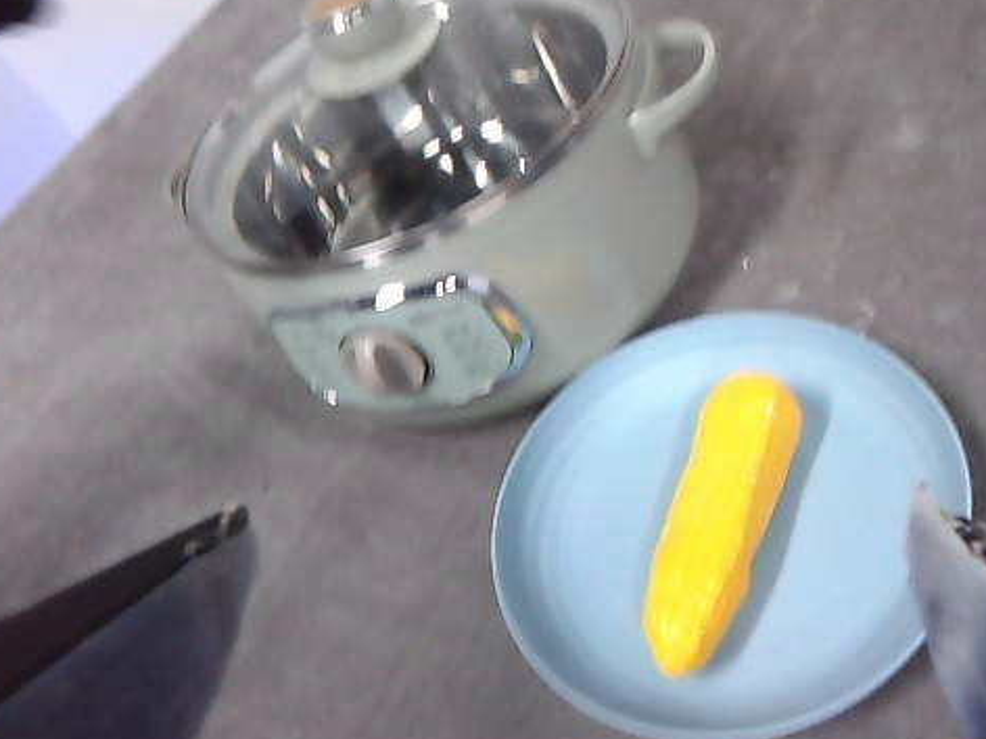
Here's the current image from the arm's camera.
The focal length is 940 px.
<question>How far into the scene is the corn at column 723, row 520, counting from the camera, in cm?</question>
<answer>Around 36.9 cm</answer>
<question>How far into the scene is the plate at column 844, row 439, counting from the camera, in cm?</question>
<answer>Around 41.4 cm</answer>
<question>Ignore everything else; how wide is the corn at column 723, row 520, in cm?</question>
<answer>Around 3.9 cm</answer>
